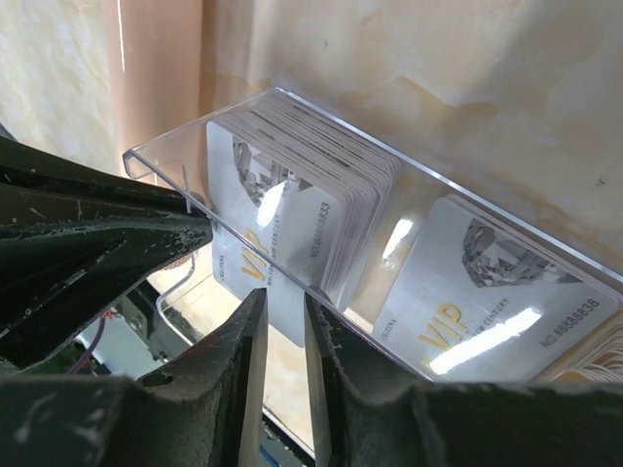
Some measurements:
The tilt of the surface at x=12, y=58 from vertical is 90°.
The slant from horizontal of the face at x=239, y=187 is 6°.
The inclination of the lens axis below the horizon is 36°.
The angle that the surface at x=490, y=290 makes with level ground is 2°.
